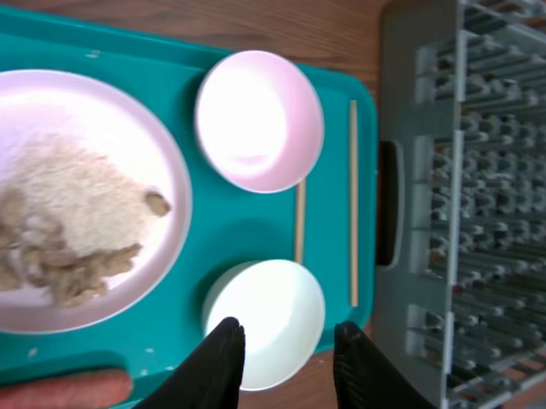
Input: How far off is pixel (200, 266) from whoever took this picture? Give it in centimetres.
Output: 34.3 cm
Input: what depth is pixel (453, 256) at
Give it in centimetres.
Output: 37.0 cm
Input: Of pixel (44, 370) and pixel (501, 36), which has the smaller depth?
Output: pixel (44, 370)
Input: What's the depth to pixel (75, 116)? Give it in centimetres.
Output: 28.1 cm
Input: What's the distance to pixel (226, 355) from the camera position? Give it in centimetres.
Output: 7.5 cm
